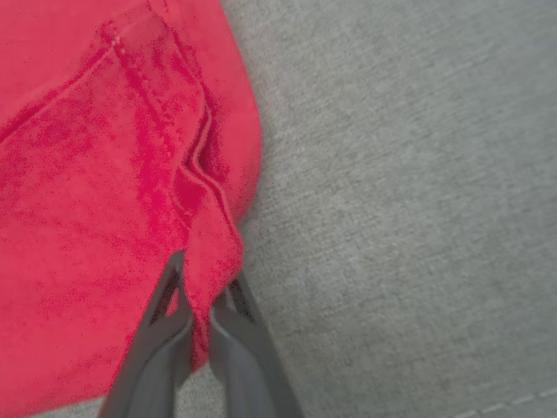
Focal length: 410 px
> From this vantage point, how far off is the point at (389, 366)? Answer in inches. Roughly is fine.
4
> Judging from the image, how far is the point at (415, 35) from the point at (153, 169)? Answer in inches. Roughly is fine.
3
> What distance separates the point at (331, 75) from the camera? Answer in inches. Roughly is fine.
4
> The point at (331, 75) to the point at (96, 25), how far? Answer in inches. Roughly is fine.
3
